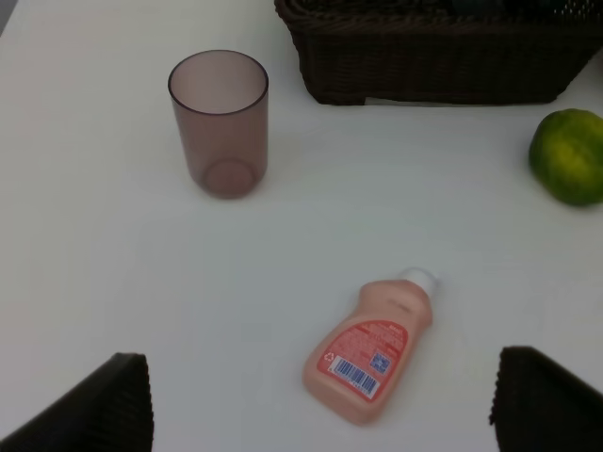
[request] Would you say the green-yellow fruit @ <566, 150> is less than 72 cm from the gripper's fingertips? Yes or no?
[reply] Yes.
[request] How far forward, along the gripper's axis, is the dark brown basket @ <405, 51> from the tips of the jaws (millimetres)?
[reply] 387 mm.
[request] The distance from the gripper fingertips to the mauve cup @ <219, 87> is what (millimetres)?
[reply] 350 mm.
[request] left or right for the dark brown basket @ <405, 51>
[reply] Right.
